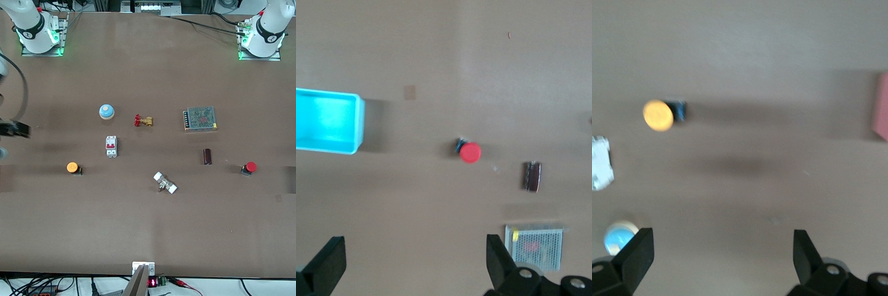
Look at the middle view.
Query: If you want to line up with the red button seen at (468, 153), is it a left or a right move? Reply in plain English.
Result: To grasp the red button seen at (468, 153), the jaws have to slide right.
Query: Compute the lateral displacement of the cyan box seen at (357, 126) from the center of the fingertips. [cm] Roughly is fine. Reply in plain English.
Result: The horizontal offset in the image from the tool tip to the cyan box seen at (357, 126) is 13 cm to the left.
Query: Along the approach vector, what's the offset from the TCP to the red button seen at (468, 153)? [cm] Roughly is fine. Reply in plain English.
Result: The forward distance from the fingertips along the tool axis to the red button seen at (468, 153) is 28 cm.
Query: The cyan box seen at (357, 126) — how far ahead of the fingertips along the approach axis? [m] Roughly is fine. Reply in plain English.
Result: Measured along the approach axis, the fingertips are short of the cyan box seen at (357, 126) by 0.29 m.
